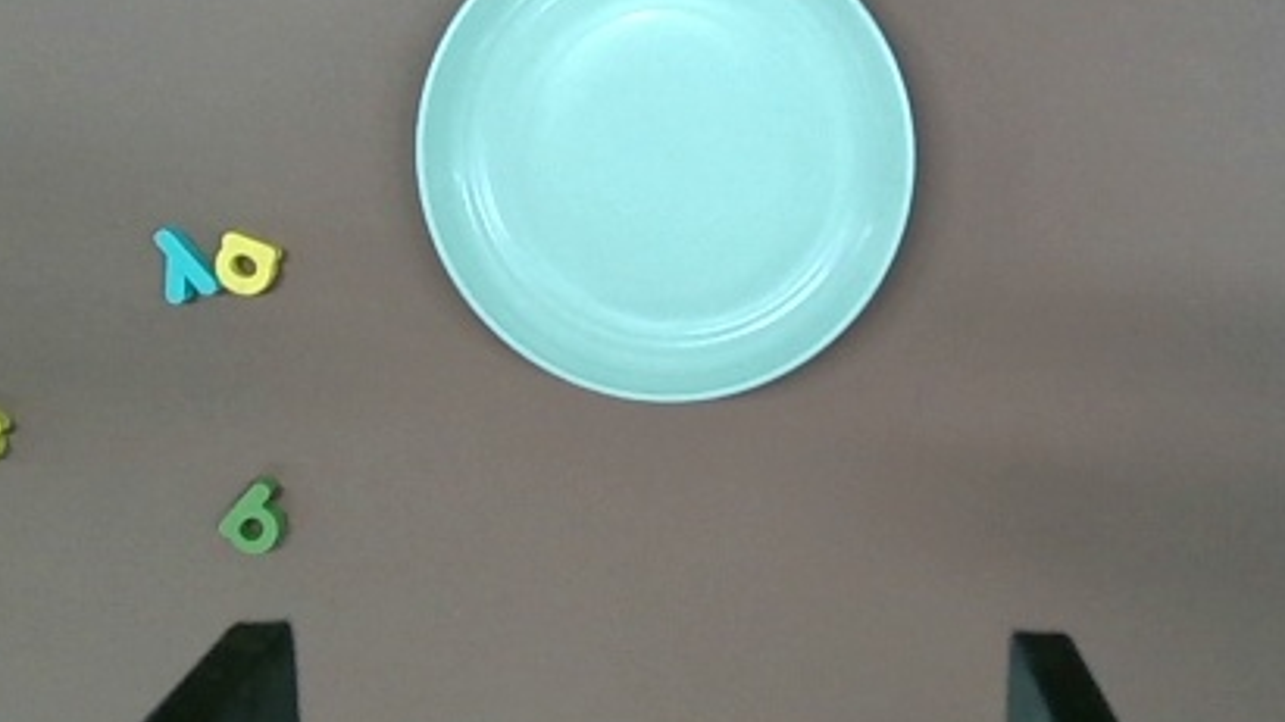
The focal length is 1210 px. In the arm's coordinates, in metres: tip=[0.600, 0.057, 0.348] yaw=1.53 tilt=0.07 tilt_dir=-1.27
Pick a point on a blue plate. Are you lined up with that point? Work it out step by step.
Blue plate: at (667, 135)
Spot straight below the gripper: (760, 247)
Gap right in the image ≈ -0.038 m
Gap up in the image ≈ 0.046 m
Image right, in the arm's axes = (cos(yaw), sin(yaw)) = (cos(1.53), sin(1.53)) = (0.041, 0.999)
Image up, in the arm's axes = (-sin(yaw), cos(yaw)) = (-0.999, 0.041)
Move = gap right × image right + gap up × image up = -0.038 × (0.041, 0.999) + 0.046 × (-0.999, 0.041) = (-0.048, -0.036) m
Target = tip + move = (0.600, 0.057) + (-0.048, -0.036) = (0.552, 0.021) m
Distance to move = √((-0.048)² + (-0.036)²) = 0.060 m
Lined up (within 0.02 m)? 0.060 ≥ 0.02, so no
